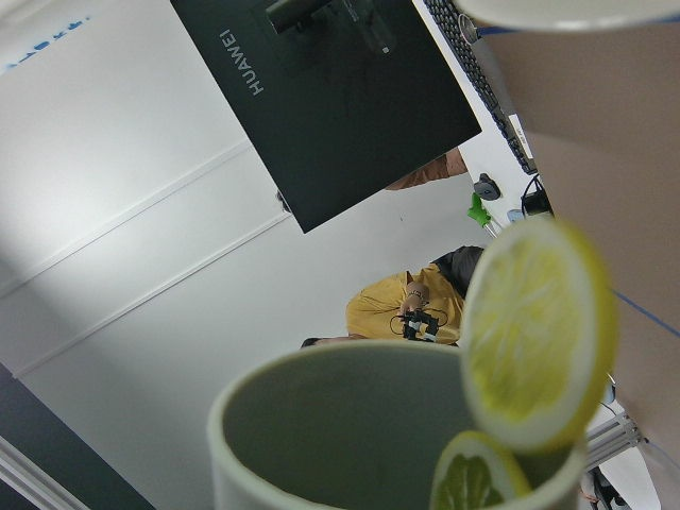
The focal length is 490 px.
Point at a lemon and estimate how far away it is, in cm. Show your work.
Location: (537, 330)
Opposite edges: (539, 216), (539, 452)
Size in pixels = 452 - 216 = 236 px
Real size ≈ 6.2 cm
Depth = focal length * real size / size in pixels = 490 * 6.2 / 236 = 12.9 cm
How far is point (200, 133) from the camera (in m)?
2.476
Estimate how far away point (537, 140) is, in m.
0.675
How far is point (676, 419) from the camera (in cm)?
75.1
